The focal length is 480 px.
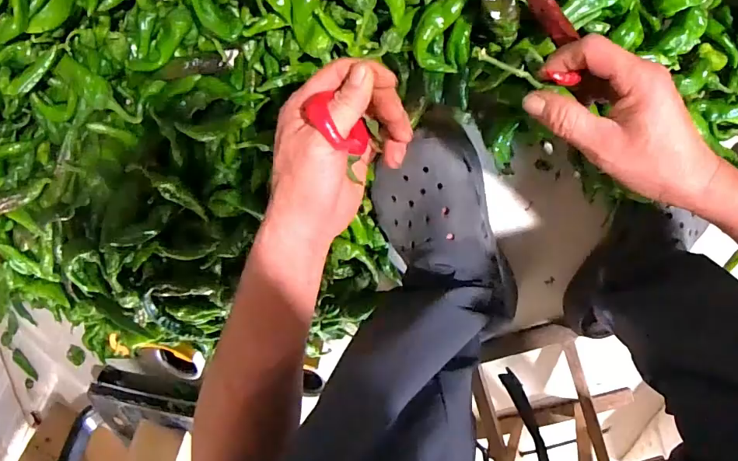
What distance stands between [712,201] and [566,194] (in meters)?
0.25

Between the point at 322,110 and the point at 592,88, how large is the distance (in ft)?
0.62

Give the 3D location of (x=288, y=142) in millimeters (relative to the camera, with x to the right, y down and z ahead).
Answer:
(-55, -56, 308)

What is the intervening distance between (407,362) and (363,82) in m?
0.18

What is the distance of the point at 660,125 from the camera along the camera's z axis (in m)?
0.23

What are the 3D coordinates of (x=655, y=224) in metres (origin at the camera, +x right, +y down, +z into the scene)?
(0.283, -0.006, 0.416)

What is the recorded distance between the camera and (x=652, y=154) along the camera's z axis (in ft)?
0.78

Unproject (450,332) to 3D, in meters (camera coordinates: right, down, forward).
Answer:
(0.058, 0.075, 0.344)

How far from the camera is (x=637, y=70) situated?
229 millimetres

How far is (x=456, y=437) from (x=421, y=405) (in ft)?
0.10

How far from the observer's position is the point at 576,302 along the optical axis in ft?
1.69

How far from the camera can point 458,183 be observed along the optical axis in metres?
0.46

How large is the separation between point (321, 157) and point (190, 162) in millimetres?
239

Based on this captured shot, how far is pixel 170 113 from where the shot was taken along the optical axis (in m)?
0.43

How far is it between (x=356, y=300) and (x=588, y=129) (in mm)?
378

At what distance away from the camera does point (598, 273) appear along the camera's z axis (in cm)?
48.5

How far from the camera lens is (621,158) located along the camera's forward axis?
0.813ft

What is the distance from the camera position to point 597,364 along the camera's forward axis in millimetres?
714
